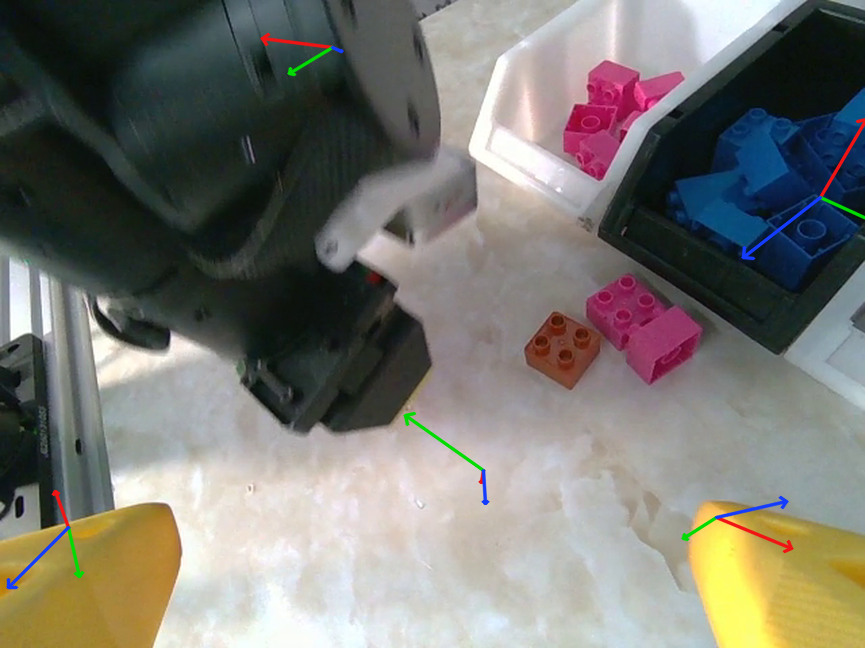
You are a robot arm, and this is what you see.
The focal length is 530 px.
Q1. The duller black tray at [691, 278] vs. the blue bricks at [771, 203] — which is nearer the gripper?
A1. Closer one's the duller black tray.

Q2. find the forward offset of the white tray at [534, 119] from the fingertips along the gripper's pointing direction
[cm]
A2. Approx. 36.4 cm.

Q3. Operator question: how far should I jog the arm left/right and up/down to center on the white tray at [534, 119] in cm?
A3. That's 7.8 cm to the right and 4.1 cm up.

